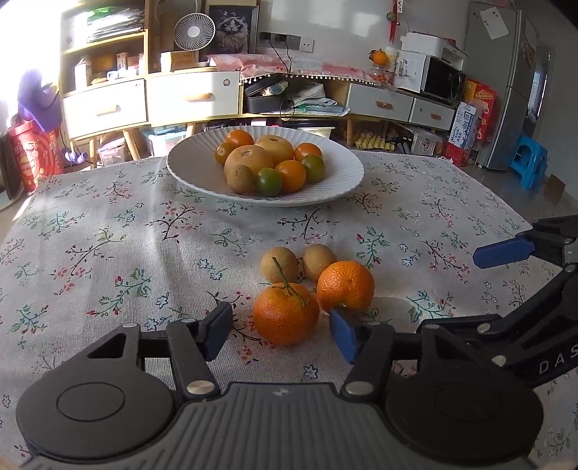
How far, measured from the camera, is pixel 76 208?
226 millimetres

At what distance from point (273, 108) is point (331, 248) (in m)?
1.044

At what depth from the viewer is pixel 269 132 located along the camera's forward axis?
0.347 meters

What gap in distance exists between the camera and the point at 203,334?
0.319ft

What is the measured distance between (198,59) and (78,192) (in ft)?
3.450

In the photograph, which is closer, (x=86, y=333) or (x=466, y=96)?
(x=86, y=333)

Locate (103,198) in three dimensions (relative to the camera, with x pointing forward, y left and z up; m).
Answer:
(0.240, 0.190, 0.053)

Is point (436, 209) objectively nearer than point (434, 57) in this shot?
Yes

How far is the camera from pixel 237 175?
22.8cm

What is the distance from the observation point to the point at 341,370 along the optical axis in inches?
5.47

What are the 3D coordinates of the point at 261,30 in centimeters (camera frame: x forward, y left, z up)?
(102.0, 9.4, 107.9)

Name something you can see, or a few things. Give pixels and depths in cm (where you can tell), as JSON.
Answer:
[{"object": "floral tablecloth", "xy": [108, 253], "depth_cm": 18.5}, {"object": "blue stool", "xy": [527, 162]}, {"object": "stemmed tangerine", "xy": [285, 314], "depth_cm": 13.6}, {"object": "fridge", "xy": [506, 90]}, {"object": "microwave", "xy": [438, 77], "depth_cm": 116.8}, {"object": "fan", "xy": [190, 30], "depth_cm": 80.3}]

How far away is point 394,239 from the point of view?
23.2cm

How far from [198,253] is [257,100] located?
1.030 m

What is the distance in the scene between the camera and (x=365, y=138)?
142.3 centimetres

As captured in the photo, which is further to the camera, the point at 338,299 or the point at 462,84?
the point at 462,84

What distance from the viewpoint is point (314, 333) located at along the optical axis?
0.515 feet

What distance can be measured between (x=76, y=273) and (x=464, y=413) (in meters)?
0.237
